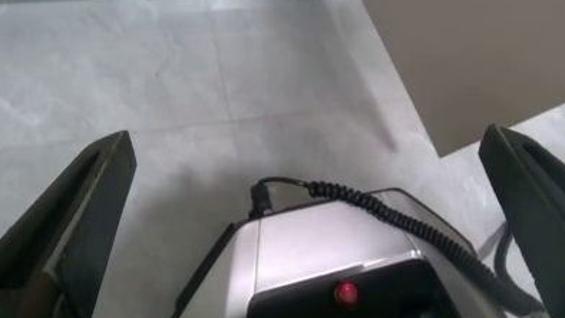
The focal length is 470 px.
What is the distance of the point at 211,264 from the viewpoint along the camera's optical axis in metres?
0.567

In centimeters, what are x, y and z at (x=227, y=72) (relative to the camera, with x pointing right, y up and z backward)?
(-10.8, 16.7, -90.3)

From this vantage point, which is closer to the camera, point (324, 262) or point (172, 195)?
point (324, 262)

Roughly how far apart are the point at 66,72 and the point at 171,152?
0.753 ft

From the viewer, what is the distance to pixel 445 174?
989mm

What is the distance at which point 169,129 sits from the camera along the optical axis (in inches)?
33.10

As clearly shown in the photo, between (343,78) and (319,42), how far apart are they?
91 mm

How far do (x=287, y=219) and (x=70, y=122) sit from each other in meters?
0.442

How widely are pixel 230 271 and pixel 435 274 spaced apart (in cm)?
28.3

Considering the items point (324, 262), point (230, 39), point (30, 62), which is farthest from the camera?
point (230, 39)

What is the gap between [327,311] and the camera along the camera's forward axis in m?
0.584

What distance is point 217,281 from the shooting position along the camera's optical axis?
21.88 inches

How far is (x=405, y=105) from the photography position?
1005 millimetres

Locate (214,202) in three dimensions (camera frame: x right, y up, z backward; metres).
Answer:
(-0.123, -0.078, -0.831)

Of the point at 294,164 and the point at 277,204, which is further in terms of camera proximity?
the point at 294,164

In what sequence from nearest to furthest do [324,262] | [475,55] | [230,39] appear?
1. [324,262]
2. [475,55]
3. [230,39]

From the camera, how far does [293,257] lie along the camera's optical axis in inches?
23.01

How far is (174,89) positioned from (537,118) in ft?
2.716

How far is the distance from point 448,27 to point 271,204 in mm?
387

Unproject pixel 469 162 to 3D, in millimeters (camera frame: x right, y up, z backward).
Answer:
(401, -8, -1011)

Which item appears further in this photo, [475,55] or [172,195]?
[172,195]

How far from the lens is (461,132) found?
2.529 ft

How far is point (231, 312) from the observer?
54.5 centimetres
